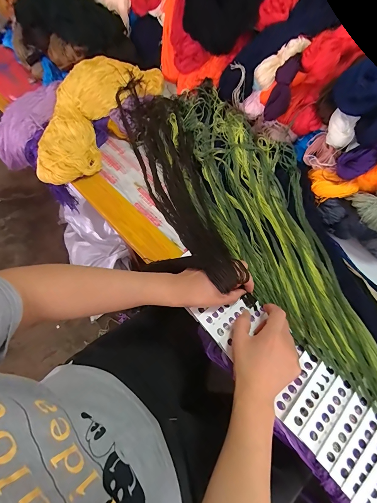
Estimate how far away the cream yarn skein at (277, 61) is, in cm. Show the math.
Opposite edges: (303, 36), (252, 89)
True span ~ 14.2 cm
Apparent span = sqrt((303 - 252)**2 + (89 - 36)**2) = 74 px
Focal length ~ 260 px
Depth = focal length * true span / apparent span = 260 * 14.2 / 74 = 49.9 cm
